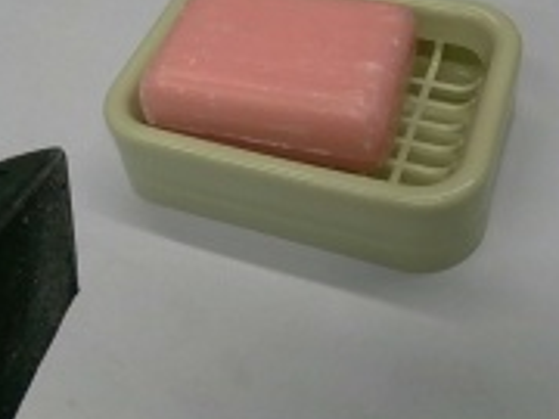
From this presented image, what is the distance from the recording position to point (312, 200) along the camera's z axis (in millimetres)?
191

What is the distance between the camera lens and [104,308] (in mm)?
210

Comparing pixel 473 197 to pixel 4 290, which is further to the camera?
pixel 473 197

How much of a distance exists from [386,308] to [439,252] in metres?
0.022

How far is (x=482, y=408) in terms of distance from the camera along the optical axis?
0.587ft

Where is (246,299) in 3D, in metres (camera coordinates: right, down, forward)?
(-0.010, 0.027, 0.205)

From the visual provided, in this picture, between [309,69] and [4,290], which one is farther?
[309,69]

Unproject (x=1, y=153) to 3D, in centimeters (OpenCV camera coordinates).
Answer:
(-10.5, -2.1, 25.2)

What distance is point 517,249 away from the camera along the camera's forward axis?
0.202 m

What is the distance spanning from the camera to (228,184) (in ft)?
0.662

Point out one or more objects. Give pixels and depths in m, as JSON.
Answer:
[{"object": "soap dish", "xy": [321, 119], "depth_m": 0.185}]

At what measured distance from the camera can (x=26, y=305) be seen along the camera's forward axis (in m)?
0.084

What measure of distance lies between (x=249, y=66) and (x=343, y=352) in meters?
0.086

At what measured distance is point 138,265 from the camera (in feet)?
0.711

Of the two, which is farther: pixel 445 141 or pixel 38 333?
pixel 445 141

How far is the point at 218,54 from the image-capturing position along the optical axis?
19.9 centimetres

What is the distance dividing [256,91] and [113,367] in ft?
0.296
